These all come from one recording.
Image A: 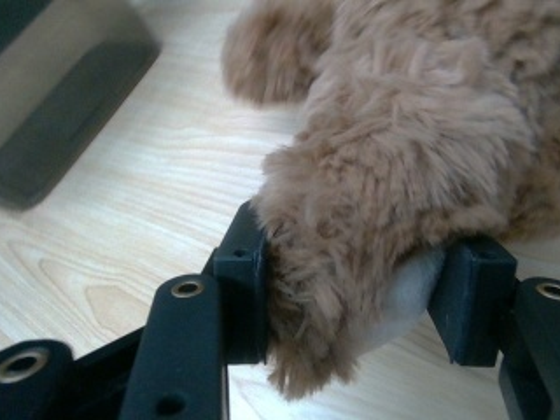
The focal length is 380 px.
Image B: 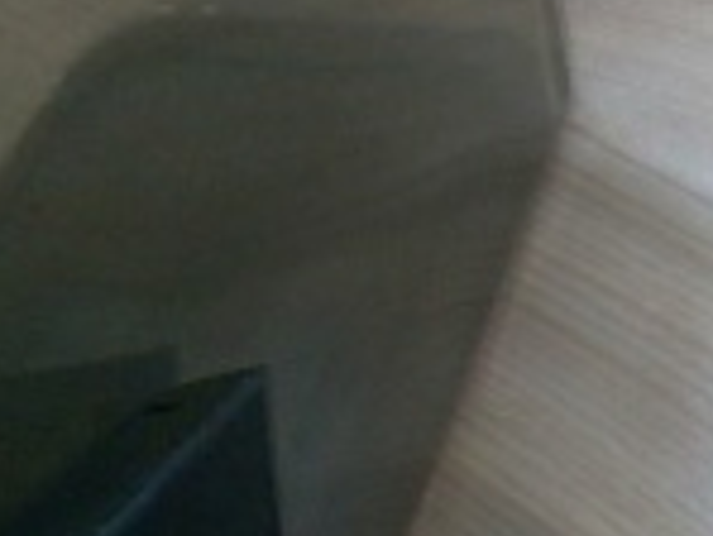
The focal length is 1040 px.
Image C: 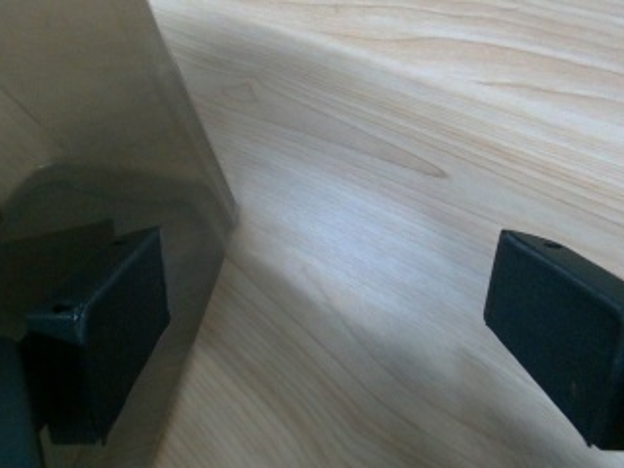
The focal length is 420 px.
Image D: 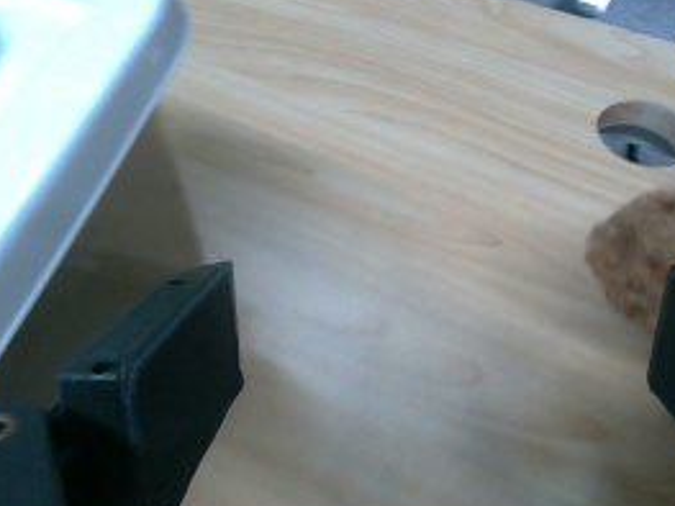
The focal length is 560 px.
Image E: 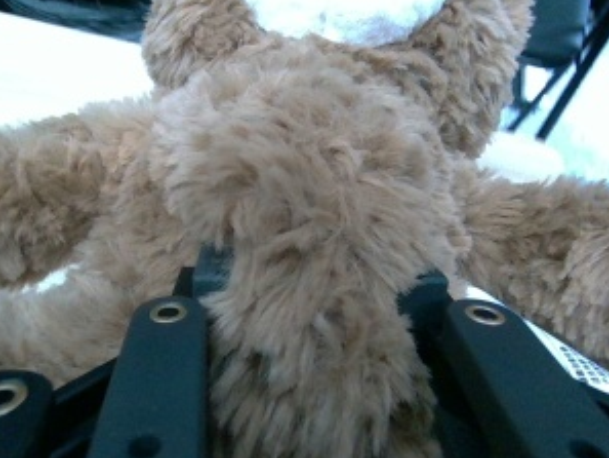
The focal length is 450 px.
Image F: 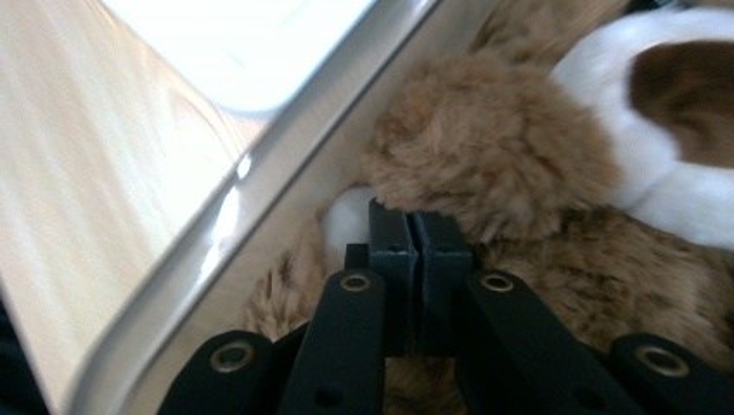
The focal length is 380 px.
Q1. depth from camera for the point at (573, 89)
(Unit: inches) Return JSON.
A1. {"estimate_in": 3.0}

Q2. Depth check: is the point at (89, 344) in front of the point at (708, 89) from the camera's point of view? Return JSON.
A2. {"estimate": false}

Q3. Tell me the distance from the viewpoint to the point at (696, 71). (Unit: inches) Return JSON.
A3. {"estimate_in": 2.9}

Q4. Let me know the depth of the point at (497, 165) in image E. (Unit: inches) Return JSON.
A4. {"estimate_in": 15.7}

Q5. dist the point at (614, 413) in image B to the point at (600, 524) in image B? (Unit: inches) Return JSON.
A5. {"estimate_in": 0.7}

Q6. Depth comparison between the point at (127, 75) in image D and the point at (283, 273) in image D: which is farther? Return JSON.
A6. {"estimate": "point at (283, 273) in image D"}

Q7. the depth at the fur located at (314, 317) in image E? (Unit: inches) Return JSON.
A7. {"estimate_in": 2.8}

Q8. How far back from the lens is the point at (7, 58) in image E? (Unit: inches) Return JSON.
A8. {"estimate_in": 16.0}

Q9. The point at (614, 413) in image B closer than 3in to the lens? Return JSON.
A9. {"estimate": false}

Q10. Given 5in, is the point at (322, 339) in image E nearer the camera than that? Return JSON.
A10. {"estimate": true}

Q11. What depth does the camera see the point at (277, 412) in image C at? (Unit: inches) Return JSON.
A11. {"estimate_in": 5.2}

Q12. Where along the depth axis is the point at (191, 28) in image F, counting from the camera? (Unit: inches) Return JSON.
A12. {"estimate_in": 8.4}

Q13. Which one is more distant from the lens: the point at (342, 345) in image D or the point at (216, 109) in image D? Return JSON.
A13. {"estimate": "point at (216, 109) in image D"}

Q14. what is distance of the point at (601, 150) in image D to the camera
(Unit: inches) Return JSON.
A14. {"estimate_in": 10.9}

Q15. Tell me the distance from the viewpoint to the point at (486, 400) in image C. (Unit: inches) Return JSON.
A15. {"estimate_in": 5.0}

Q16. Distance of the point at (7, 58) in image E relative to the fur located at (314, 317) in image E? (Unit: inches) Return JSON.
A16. {"estimate_in": 19.1}

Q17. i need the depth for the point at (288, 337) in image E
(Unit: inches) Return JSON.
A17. {"estimate_in": 2.7}

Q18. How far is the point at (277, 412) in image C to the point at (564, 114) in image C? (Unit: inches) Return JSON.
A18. {"estimate_in": 5.9}

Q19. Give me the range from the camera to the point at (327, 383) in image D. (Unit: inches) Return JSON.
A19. {"estimate_in": 8.6}

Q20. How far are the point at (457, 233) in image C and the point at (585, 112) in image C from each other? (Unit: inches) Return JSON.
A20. {"estimate_in": 2.7}

